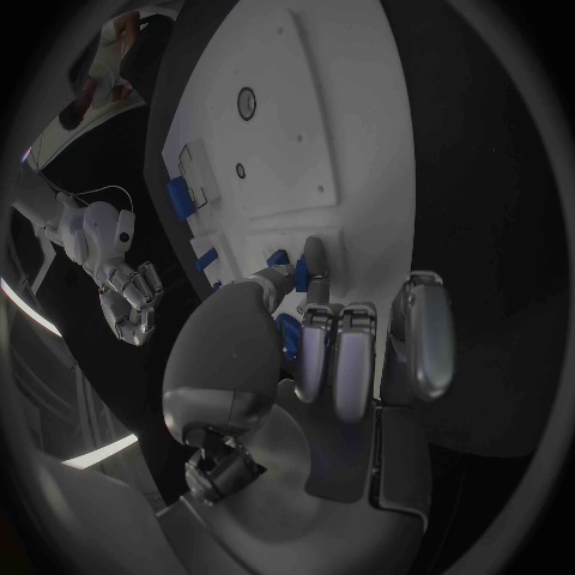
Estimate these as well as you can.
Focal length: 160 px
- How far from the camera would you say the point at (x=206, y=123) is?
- 135 mm.
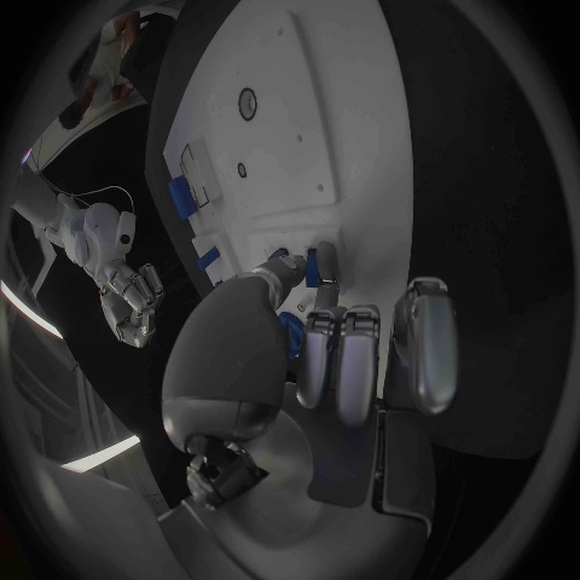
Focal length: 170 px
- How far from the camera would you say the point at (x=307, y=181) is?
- 108 mm.
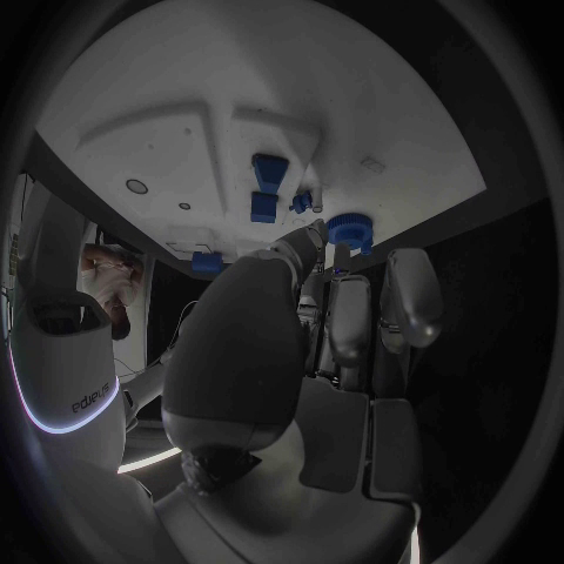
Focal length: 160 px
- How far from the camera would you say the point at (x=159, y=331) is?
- 1258 mm.
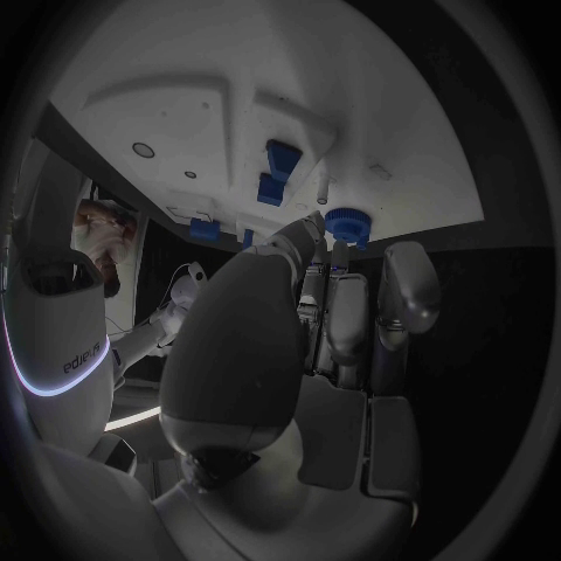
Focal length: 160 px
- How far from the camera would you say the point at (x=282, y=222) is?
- 244 mm.
